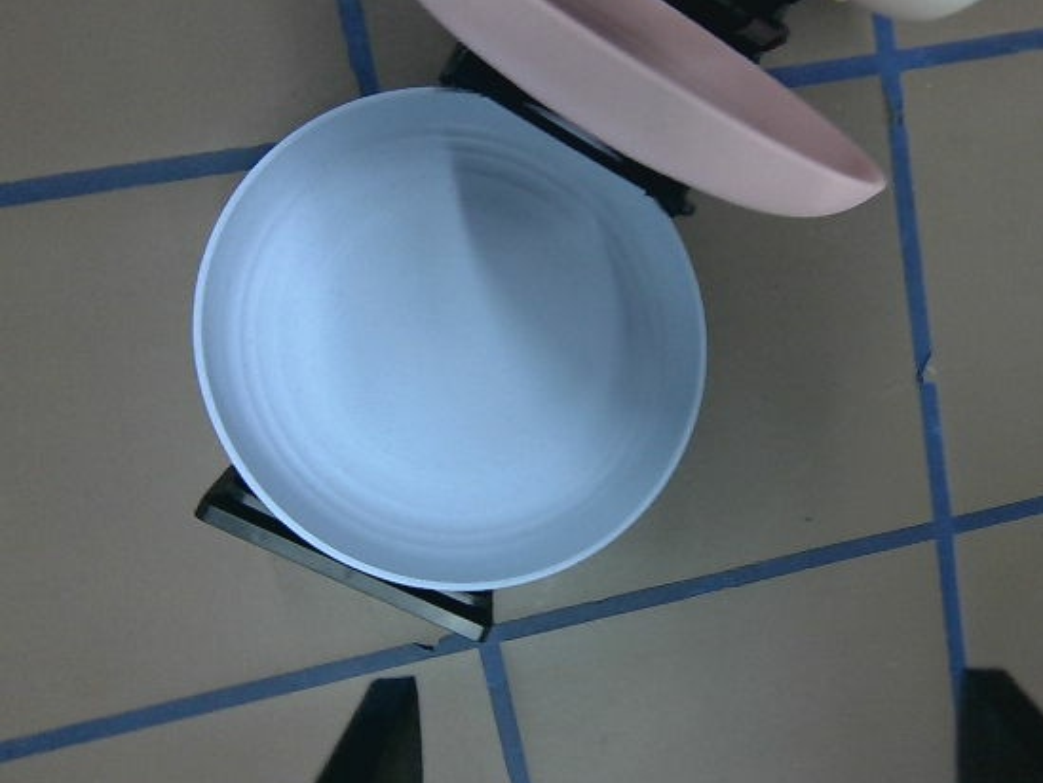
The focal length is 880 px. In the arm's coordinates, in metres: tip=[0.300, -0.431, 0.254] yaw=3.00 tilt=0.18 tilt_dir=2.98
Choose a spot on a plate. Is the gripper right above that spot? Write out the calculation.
Plate: pixel (449, 320)
Spot straight below the gripper: (553, 455)
Offset right in the image ≈ -0.042 m
Offset up in the image ≈ 0.059 m
Image right, in the arm's axes = (cos(yaw), sin(yaw)) = (cos(3.00), sin(3.00)) = (-0.990, 0.141)
Image up, in the arm's axes = (-sin(yaw), cos(yaw)) = (-0.141, -0.990)
Move = offset right × image right + offset up × image up = -0.042 × (-0.990, 0.141) + 0.059 × (-0.141, -0.990) = (0.033, -0.064) m
Target = tip + move = (0.300, -0.431) + (0.033, -0.064) = (0.333, -0.495) m
Distance to move = √(0.033² + (-0.064)²) = 0.072 m
Lined up (within 0.02 m)? 0.072 ≥ 0.02, so no
